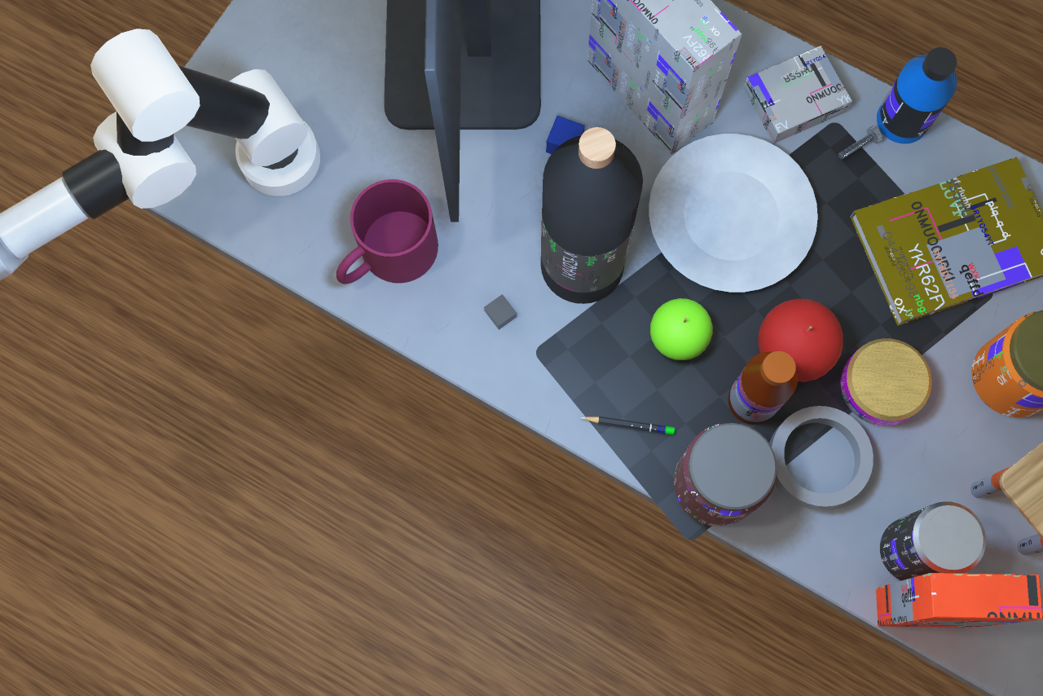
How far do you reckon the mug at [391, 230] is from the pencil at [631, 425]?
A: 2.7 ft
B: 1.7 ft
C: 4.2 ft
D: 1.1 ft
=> D
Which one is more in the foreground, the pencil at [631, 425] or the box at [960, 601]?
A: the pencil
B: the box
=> B
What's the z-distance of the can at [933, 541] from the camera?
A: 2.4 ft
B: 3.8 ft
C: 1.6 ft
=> B
